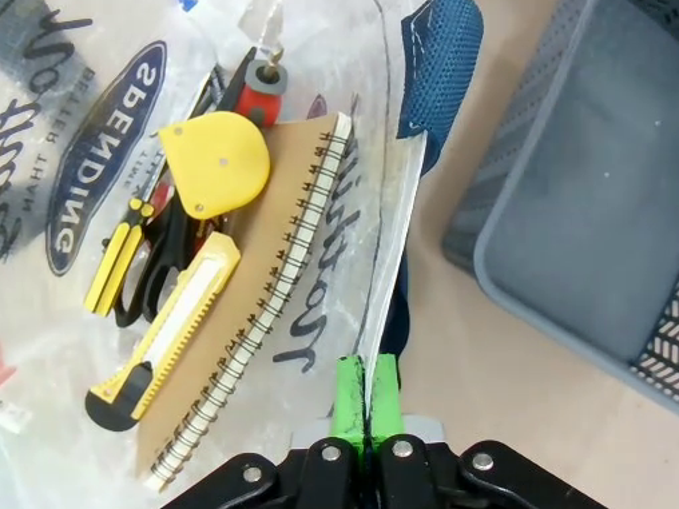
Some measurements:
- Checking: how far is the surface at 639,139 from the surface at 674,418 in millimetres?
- around 297mm
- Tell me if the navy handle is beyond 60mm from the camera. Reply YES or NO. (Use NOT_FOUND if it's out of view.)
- YES
